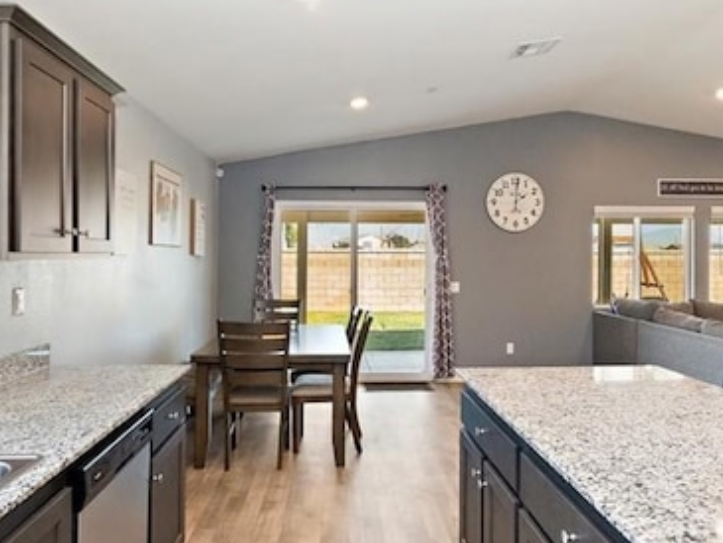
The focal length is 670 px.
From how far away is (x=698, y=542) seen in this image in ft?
3.62

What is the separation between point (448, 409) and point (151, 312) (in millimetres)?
2812

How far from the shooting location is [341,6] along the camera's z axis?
128 inches

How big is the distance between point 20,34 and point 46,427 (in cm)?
117

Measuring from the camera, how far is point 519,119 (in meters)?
7.60

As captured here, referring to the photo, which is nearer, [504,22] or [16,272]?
[16,272]

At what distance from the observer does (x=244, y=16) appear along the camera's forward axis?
124 inches

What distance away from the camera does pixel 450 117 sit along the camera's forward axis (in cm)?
690

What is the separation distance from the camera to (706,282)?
7785 mm

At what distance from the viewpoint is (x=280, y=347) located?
415 centimetres

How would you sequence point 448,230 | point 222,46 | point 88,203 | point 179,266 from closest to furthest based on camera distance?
point 88,203 < point 222,46 < point 179,266 < point 448,230

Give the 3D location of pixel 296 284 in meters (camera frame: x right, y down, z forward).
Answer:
(-0.74, 0.15, 7.63)

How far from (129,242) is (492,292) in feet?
14.5

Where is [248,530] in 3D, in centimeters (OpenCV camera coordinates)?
(-56, 129, 333)

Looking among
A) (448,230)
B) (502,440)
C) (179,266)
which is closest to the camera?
(502,440)

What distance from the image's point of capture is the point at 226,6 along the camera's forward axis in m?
3.00

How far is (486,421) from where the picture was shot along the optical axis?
7.95 ft

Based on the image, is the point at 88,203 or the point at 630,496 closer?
the point at 630,496

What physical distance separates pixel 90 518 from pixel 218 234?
231 inches

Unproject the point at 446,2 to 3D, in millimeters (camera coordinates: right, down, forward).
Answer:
(438, -1376, 3441)

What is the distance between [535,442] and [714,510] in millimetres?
555

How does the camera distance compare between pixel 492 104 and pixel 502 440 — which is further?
pixel 492 104

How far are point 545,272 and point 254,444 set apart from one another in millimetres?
4155
